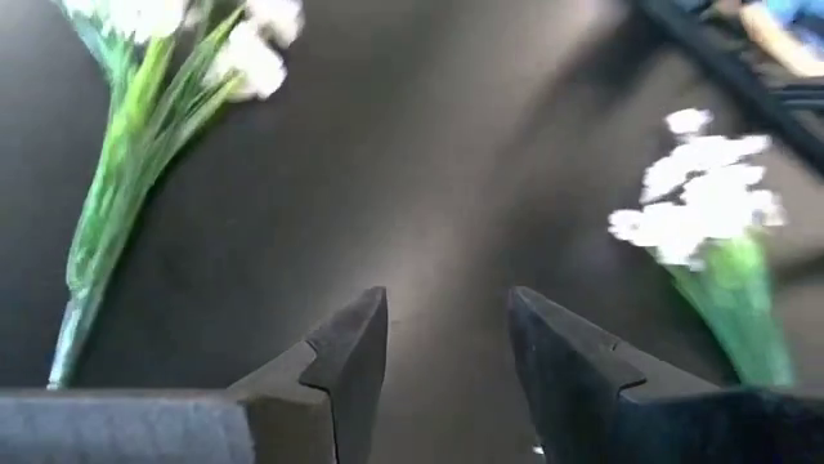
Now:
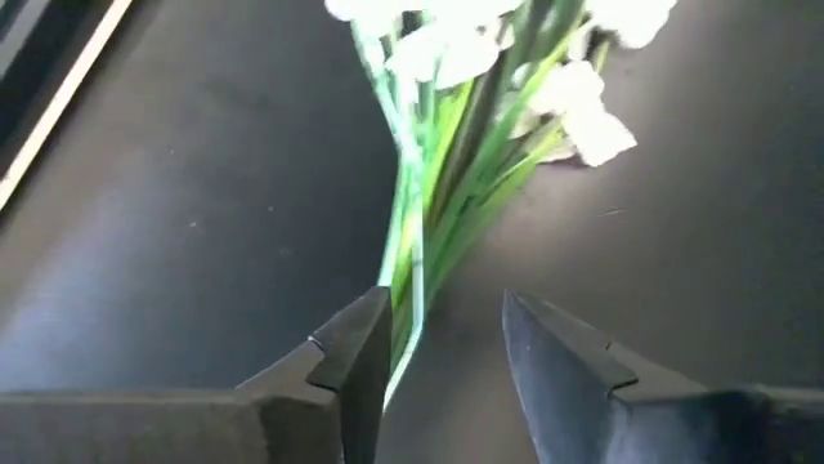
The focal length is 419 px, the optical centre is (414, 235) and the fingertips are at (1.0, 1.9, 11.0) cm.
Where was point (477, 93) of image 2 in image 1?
[170, 46]
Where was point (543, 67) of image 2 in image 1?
[224, 26]
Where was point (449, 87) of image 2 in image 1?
[143, 43]
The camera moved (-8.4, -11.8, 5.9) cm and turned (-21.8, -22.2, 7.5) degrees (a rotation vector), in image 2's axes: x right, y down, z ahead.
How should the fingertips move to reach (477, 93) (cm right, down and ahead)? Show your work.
Match in image 1: (170, 46)
Lens distortion: small
With the camera's turn undone = (170, 46) rotated by (21.8, 22.2, -7.5) degrees = (288, -111)
Disparity in y = -111 − 93 = -204 px
Pixels from centre = -111 − 235 = -346 px
Depth = (focal length × move down − pixels from centre × move ahead) / disparity = (419 × (-11.8) − (-346) × 5.9) / (-204) = (-4944.2 − (-2041.4)) / (-204) = -2902.8 / (-204) = 14.2 cm
Right of the camera = (x − centre x) × depth / focal length = (477 − 414) × 14.2 / 419 = 2.1 cm
Down from the camera = (y − centre y) × depth / focal length = (93 − 235) × 14.2 / 419 = -4.8 cm
From the fingertips = (right, down, depth) − fingertips = (2.1, -4.8, 14.2) − (1.0, 1.9, 11.0) = (1.1, -6.7, 3.2) cm
Between the fingers? no
